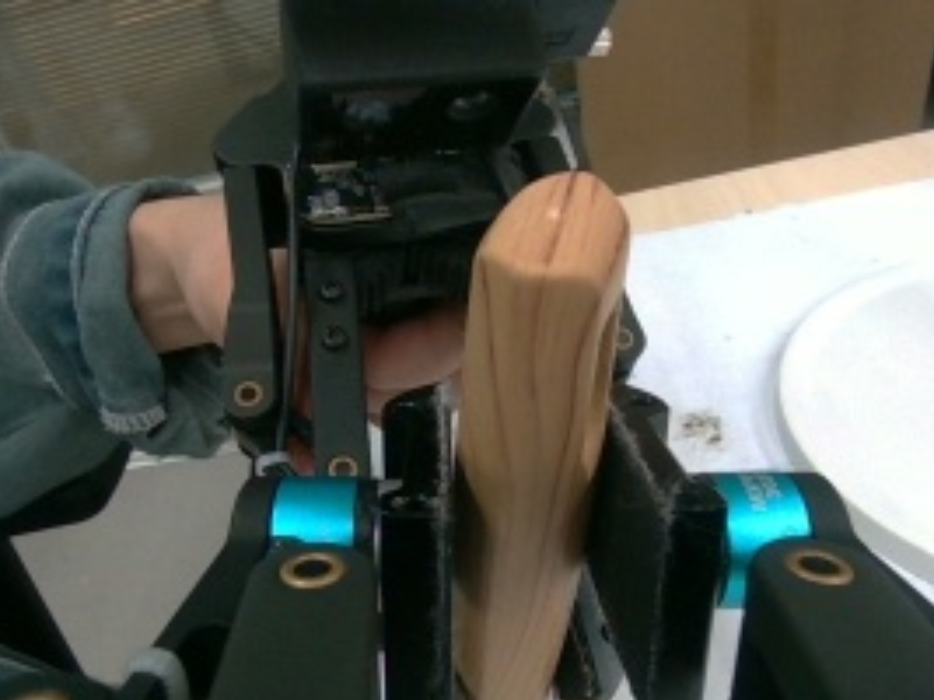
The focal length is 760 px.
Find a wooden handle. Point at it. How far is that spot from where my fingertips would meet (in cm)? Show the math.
Where the fingertips would meet: pixel (501, 462), depth ~ 11.2 cm
Wooden handle: pixel (536, 439), depth ~ 8.2 cm
Ahead = object depth - fingertip depth = 8.2 - 11.2 = -3.0 cm
Right of the fingertips ~ 0.1 cm
Down from the fingertips ~ -0.4 cm
Distance = sqrt(ahead**2 + right**2 + down**2) = sqrt((-3.0)**2 + 0.1**2 + (-0.4)**2) = 3.0 cm
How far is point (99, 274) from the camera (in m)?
0.24
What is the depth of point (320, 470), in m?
0.14
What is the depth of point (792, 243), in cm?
41.7
